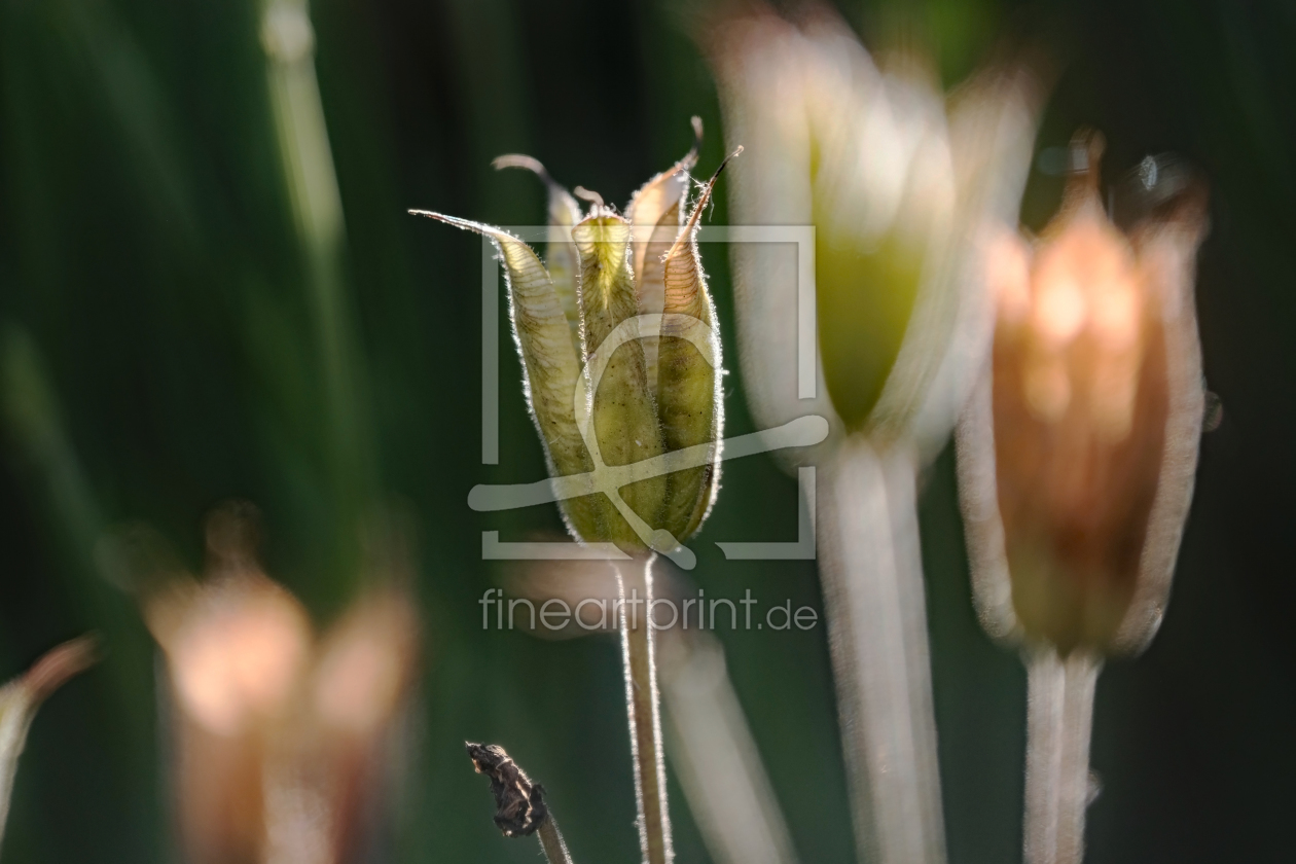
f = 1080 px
The green seed pod at (621, 355) and point (1009, 265) sit about 2.2 centimeters from each other.
The camera sees the dried seed husk at (1065, 434) at a depth of 5.7 centimeters.
In camera coordinates, the green seed pod at (621, 355) has a depth of 5.3 centimeters.
The camera sees point (562, 369) at a depth of 5.4 centimeters.
The distance between the lens and point (1009, 265) is 5.9 centimeters.
The vector from point (562, 369) to the dried seed husk at (1065, 434) has a length of 2.7 centimeters.
The distance between the lens and point (1121, 631) is 5.8 centimeters.
The direct distance between point (1121, 631) and point (1095, 530) works out to 0.6 centimeters.
